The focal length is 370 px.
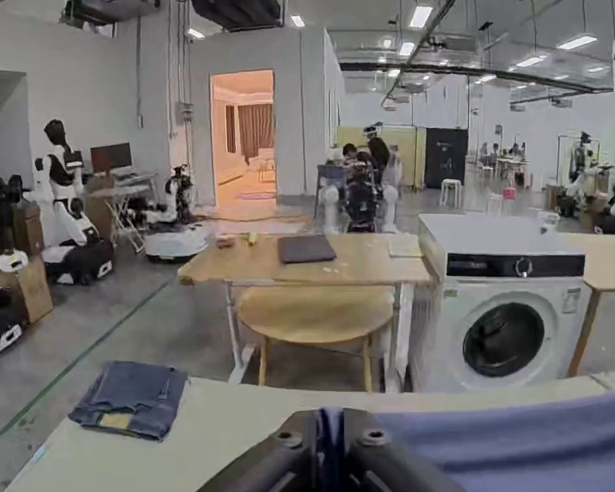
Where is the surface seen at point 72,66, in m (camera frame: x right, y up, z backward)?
(-3.241, 2.463, -3.994)

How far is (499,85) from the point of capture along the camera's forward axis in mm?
6704

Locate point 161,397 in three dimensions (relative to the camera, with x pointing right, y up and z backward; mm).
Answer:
(-374, -384, -838)

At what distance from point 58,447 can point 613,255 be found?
2.227 m

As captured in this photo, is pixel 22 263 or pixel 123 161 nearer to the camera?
pixel 22 263

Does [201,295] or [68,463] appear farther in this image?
[201,295]

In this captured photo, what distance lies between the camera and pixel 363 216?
8.474 feet

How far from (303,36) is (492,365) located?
572.5 cm

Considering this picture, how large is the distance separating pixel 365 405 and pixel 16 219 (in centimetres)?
453.2

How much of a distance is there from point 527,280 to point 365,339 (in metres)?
0.717

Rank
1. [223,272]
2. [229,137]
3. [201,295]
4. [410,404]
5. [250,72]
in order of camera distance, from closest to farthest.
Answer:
[410,404], [223,272], [201,295], [250,72], [229,137]

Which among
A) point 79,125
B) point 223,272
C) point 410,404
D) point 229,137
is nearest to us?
point 410,404

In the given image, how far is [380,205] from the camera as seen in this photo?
2710mm

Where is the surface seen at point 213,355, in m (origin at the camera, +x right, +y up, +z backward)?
(-0.551, -0.633, -2.030)

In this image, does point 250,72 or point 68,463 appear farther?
point 250,72

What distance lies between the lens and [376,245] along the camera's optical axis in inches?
63.75

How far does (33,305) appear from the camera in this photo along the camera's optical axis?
2.289 meters

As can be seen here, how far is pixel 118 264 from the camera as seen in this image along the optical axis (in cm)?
357.5

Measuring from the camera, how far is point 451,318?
1242mm

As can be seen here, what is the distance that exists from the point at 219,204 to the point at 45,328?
13.820 ft

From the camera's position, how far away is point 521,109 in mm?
6619

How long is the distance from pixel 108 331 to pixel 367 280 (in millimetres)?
1940

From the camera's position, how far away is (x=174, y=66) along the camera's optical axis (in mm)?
5256
